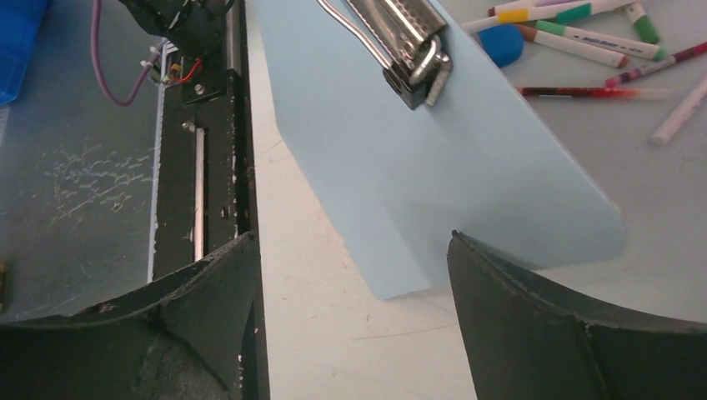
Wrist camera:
Query: From the camera's point of view, is the spot at pixel <586, 161> or the spot at pixel <234, 15> farther away? Return JSON.
Result: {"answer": "spot at pixel <234, 15>"}
Query: How far is the spot at pixel <478, 112> to the spot at pixel <234, 15>? [mm] Return JSON.
Result: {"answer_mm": 564}
Query: For this photo, is the spot at pixel <4, 147> or the spot at pixel <478, 112> closer to the camera? Return JSON.
Result: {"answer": "spot at pixel <478, 112>"}
Query: From the spot at pixel <586, 161>, how far is the spot at pixel <64, 139>? [mm] Return JSON.
Result: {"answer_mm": 734}
Query: From the spot at pixel <434, 348>, how far is the spot at pixel <175, 82>? [mm] Return JSON.
Result: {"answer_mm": 502}
Query: How far away from the viewer does the spot at pixel <175, 82> sit? [mm] Return JSON.
Result: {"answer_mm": 529}
Query: What depth does the camera see the spot at pixel <64, 139> at? [mm] Return JSON.
Result: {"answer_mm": 575}
